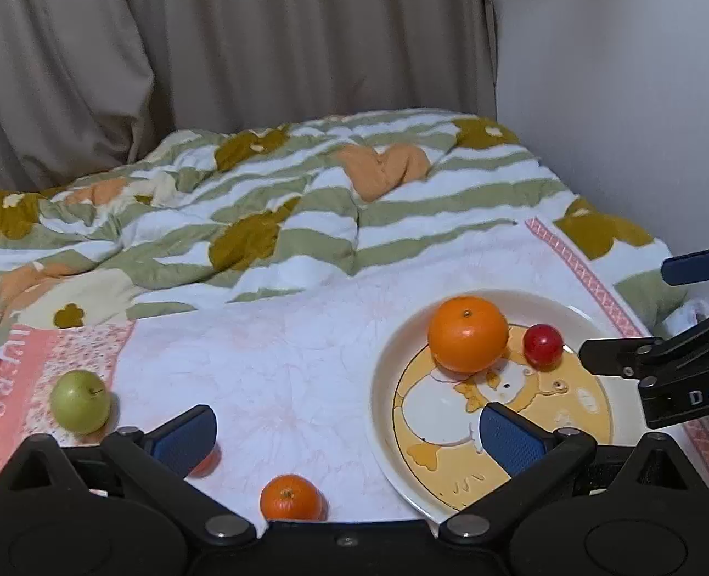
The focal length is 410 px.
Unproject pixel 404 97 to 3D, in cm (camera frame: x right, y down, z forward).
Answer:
(18.5, -70.3, 139.4)

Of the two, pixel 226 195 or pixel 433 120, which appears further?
pixel 433 120

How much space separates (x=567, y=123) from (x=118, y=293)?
3.818 feet

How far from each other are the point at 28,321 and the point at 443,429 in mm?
787

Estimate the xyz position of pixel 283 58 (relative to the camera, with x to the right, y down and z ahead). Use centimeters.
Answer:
(-23.1, -77.4, 120.9)

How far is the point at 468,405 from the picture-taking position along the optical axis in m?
0.277

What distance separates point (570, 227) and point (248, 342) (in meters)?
0.516

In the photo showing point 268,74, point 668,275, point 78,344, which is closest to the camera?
point 668,275

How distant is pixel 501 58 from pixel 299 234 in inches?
39.49

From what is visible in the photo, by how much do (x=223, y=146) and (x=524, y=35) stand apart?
954mm

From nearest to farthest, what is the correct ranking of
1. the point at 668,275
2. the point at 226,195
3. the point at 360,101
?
1. the point at 668,275
2. the point at 226,195
3. the point at 360,101

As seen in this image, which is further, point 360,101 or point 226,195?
point 360,101

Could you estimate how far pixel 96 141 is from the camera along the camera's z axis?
1112mm

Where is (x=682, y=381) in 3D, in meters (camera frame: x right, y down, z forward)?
(0.115, 0.030, 0.106)

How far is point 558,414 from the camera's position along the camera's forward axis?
0.261 metres

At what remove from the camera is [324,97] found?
1.316 meters

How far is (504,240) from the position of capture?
0.430 meters

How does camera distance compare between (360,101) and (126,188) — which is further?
(360,101)

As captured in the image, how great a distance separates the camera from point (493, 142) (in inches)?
39.38

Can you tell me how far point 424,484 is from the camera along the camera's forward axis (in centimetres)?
23.6

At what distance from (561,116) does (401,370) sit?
40.42 inches

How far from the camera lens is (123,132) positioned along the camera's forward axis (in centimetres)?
113.1

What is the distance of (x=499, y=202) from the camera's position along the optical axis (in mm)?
799
